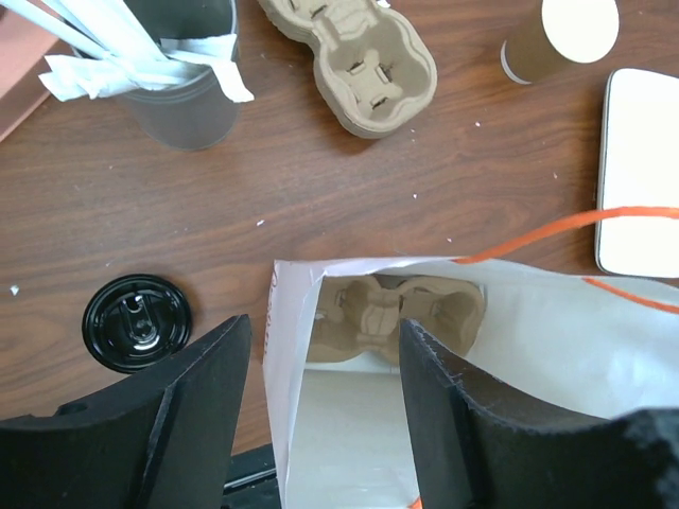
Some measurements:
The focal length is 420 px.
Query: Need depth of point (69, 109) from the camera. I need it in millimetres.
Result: 385 millimetres.
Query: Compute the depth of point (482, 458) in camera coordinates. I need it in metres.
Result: 0.063 metres.
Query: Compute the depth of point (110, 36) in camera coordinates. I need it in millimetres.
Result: 263 millimetres.
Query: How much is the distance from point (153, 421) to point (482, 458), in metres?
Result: 0.056 metres.
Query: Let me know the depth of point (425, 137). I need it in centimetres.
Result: 46.8 centimetres.
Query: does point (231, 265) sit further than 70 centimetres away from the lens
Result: No.
